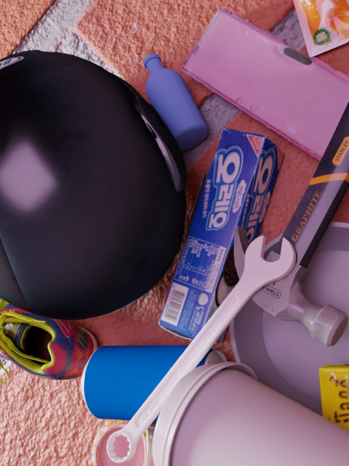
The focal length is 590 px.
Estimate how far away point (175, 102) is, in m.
0.679
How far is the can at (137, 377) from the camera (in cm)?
63.2
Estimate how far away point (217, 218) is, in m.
0.612
